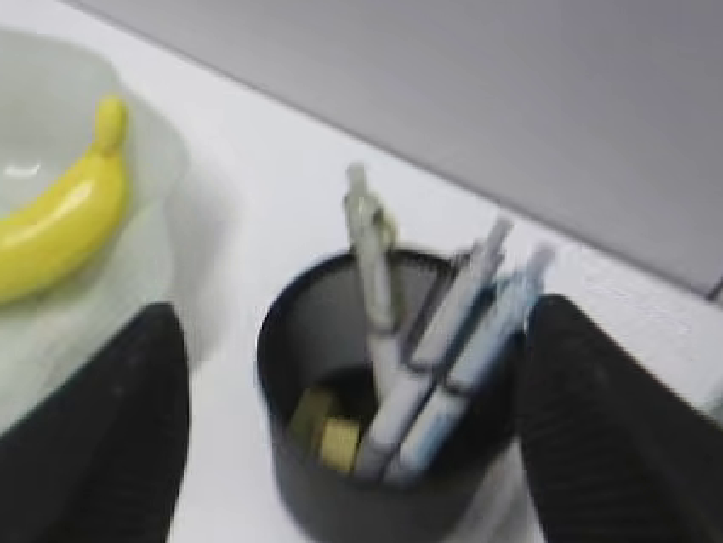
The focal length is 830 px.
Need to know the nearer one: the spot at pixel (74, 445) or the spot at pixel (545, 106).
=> The spot at pixel (74, 445) is closer to the camera.
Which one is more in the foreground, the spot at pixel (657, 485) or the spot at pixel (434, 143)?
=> The nearer one is the spot at pixel (657, 485).
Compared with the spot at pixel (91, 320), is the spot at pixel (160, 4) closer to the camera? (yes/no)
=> No
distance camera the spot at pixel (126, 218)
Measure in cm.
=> Somewhere near 34.1cm.
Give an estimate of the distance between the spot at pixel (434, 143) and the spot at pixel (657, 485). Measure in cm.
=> 31.7cm or so.
